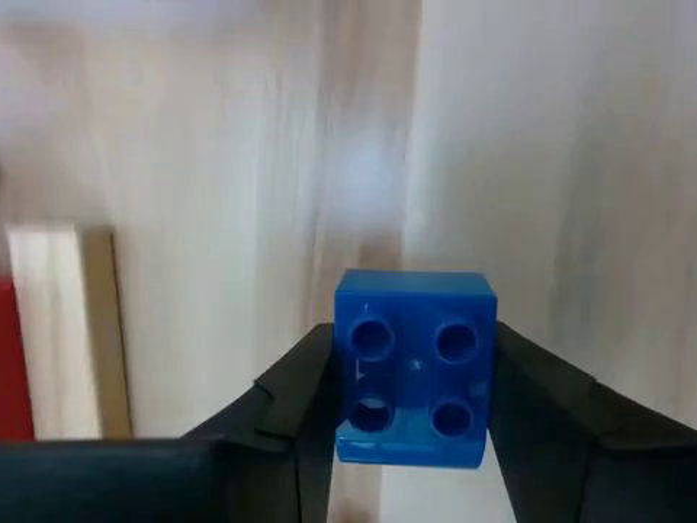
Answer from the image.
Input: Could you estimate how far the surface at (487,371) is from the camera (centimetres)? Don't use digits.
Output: Nine centimetres
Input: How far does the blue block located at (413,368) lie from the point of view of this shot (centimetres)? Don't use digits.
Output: Nine centimetres
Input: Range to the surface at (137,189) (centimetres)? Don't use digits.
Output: Fifteen centimetres
